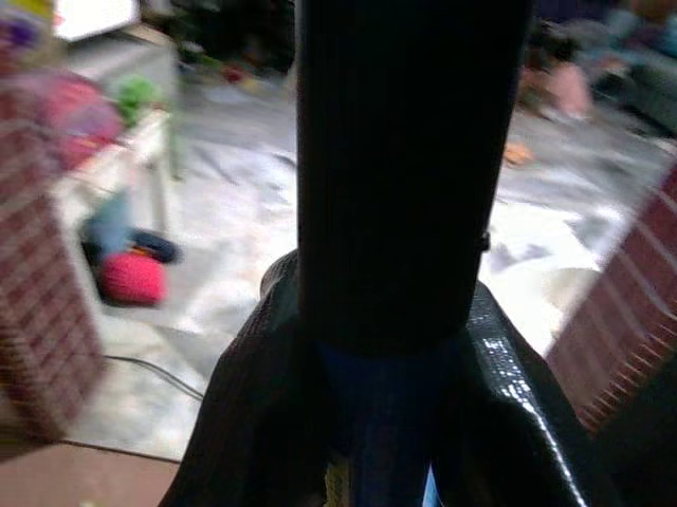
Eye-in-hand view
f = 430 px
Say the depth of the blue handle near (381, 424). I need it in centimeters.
6.4 cm
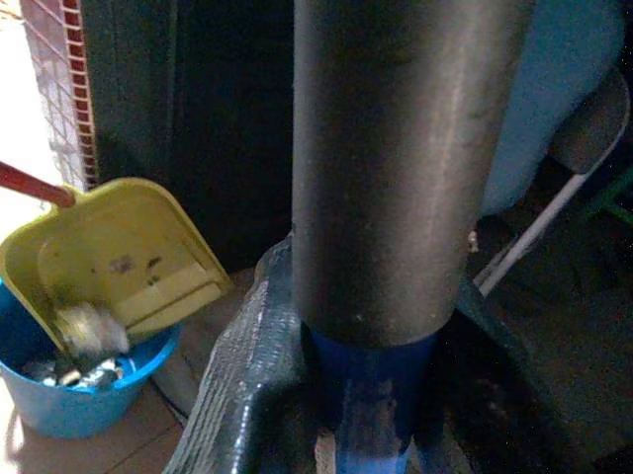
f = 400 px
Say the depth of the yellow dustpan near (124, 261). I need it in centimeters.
65.6 cm
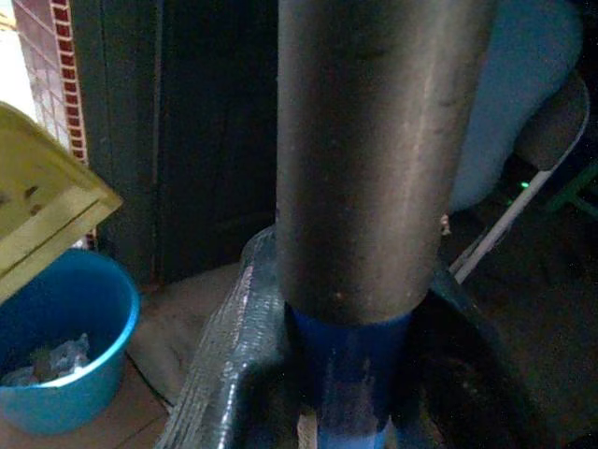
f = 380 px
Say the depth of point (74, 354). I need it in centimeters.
76.9 cm
